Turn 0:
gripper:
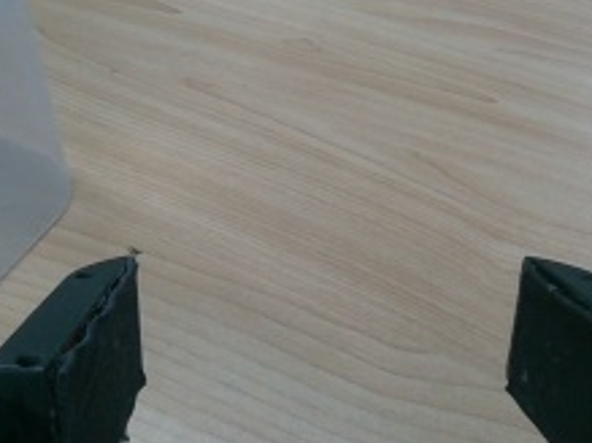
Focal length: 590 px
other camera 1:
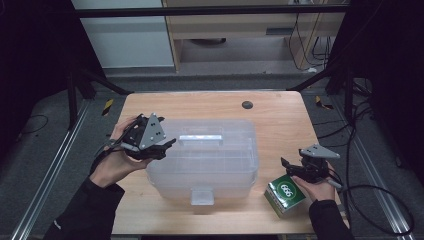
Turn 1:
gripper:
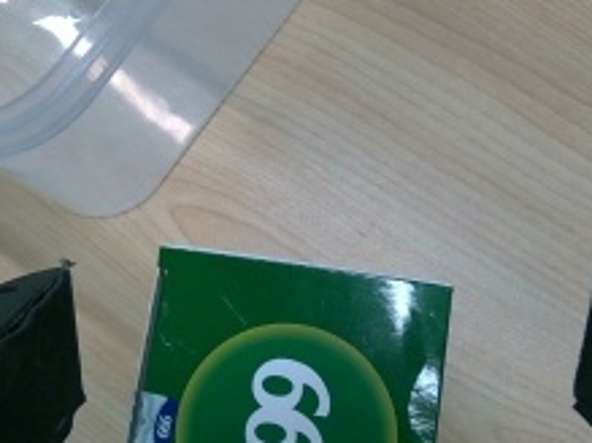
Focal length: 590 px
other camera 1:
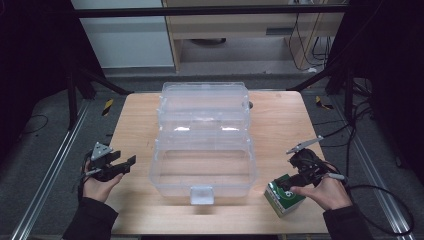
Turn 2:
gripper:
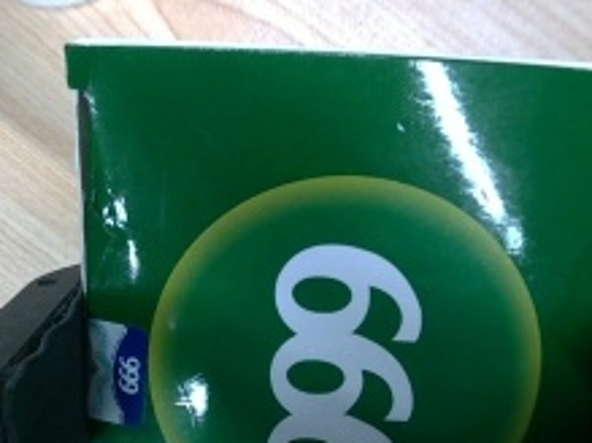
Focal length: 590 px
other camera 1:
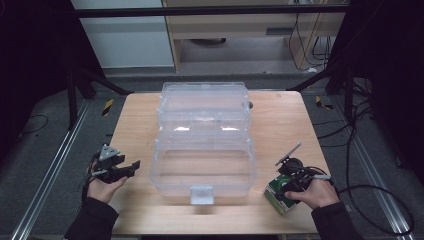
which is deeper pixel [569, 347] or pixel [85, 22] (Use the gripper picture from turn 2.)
pixel [85, 22]

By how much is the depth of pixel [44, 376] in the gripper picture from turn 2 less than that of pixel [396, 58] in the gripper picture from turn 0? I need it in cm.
24.6

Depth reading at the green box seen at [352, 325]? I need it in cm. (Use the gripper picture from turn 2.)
8.0

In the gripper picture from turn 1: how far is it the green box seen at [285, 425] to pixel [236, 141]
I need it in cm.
12.9

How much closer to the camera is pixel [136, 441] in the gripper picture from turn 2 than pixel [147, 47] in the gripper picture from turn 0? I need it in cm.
22.4

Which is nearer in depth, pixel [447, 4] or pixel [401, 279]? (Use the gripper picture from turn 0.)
pixel [401, 279]

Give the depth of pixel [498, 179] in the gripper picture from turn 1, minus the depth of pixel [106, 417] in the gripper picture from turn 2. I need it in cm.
14.9

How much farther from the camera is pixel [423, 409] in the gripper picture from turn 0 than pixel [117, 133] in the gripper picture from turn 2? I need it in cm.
10.7

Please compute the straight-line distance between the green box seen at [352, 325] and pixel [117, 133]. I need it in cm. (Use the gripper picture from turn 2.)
4.1

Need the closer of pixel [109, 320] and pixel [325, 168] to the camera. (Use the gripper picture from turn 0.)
pixel [109, 320]

